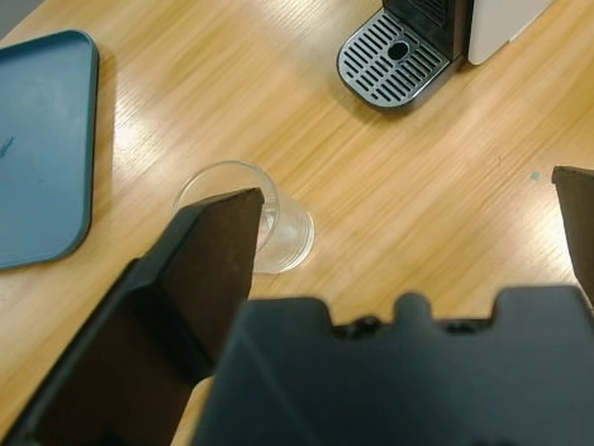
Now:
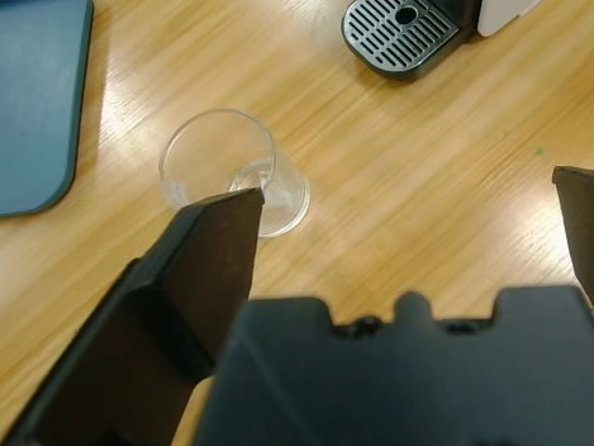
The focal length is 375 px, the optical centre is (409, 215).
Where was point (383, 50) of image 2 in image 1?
[377, 86]
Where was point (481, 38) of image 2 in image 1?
[473, 67]
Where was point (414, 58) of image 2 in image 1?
[408, 93]
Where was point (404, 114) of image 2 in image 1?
[402, 145]
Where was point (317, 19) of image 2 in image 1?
[313, 57]
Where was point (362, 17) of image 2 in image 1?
[356, 54]
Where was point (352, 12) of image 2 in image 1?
[346, 50]
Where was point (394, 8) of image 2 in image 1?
[386, 44]
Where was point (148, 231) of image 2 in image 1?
hidden
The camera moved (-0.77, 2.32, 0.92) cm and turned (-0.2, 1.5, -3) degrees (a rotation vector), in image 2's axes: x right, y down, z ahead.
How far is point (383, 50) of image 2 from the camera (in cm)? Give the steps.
In image 1: (377, 86)
Lens distortion: small
Without the rotation = (377, 86) rotated by (0.2, -1.5, 3) degrees = (374, 82)
Parallax in y = 82 - 50 = 32 px
Pixels from centre = 82 - 215 = -133 px
Depth = (focal length * move down - pixels from centre * move ahead) / parallax = (375 * 2.32 - (-133) * 0.92) / 32 = (870 - (-122.36)) / 32 = 992.36 / 32 = 31.0 cm
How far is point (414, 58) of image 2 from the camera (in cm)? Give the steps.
In image 1: (408, 93)
Lens distortion: small
Without the rotation = (408, 93) rotated by (0.2, -1.5, 3) degrees = (405, 91)
Parallax in y = 91 - 58 = 33 px
Pixels from centre = 91 - 215 = -124 px
Depth = (focal length * move down - pixels from centre * move ahead) / parallax = (375 * 2.32 - (-124) * 0.92) / 33 = (870 - (-114.08)) / 33 = 984.08 / 33 = 29.8 cm
